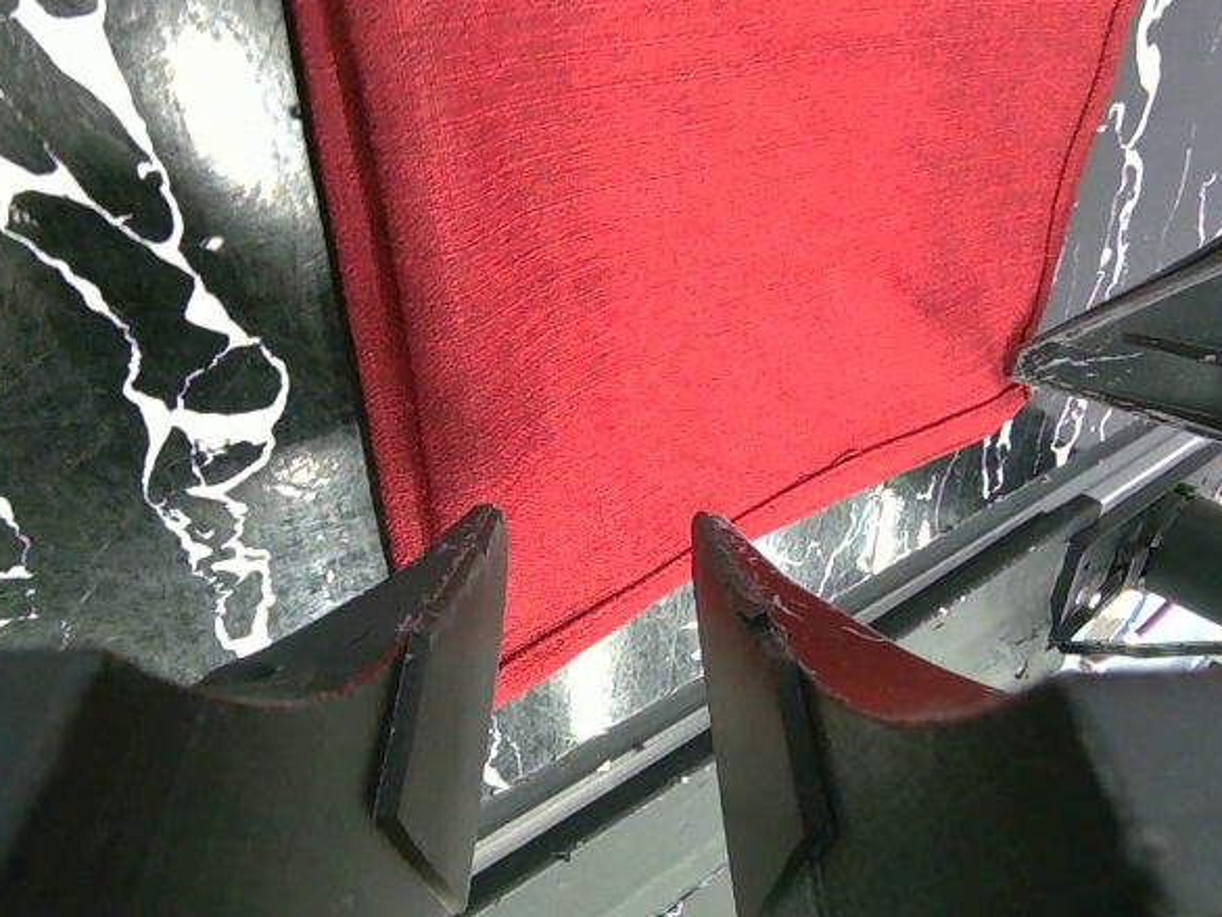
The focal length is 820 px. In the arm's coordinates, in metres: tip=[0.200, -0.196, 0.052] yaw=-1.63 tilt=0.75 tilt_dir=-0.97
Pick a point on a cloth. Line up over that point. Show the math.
Cloth: at (698, 197)
Going straight down, the gripper lands at: (500, 453)
Error right in the image ≈ 0.054 m
Error up in the image ≈ 0.049 m
Image right, in the arm's axes = (cos(yaw), sin(yaw)) = (cos(-1.63), sin(-1.63)) = (-0.059, -0.998)
Image up, in the arm's axes = (-sin(yaw), cos(yaw)) = (0.998, -0.059)
Move = error right · image right + error up · image up = 0.054 · (-0.059, -0.998) + 0.049 · (0.998, -0.059) = (0.046, -0.057) m
New position = tip + move = (0.200, -0.196) + (0.046, -0.057) = (0.246, -0.253) m
Length of the move = √(0.046² + (-0.057)²) = 0.073 m
Lined up already (within 0.02 m)? 0.073 ≥ 0.02, so no
